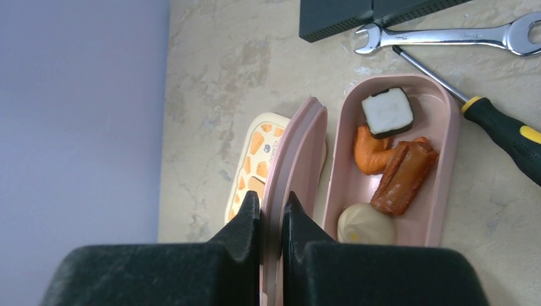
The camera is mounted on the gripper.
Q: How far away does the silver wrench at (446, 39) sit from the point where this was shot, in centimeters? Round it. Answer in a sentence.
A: The z-distance from the camera to the silver wrench at (446, 39) is 25 centimetres.
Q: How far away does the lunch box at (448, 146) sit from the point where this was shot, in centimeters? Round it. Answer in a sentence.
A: The z-distance from the camera to the lunch box at (448, 146) is 22 centimetres.
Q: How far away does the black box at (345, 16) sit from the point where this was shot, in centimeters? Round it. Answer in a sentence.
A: The z-distance from the camera to the black box at (345, 16) is 30 centimetres.
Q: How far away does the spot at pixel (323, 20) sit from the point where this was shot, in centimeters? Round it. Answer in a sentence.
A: The z-distance from the camera to the spot at pixel (323, 20) is 32 centimetres.
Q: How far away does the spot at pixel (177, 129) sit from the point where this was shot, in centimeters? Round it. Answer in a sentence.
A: The z-distance from the camera to the spot at pixel (177, 129) is 65 centimetres.
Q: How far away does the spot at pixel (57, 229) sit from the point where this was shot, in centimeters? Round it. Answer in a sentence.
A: The z-distance from the camera to the spot at pixel (57, 229) is 58 centimetres.
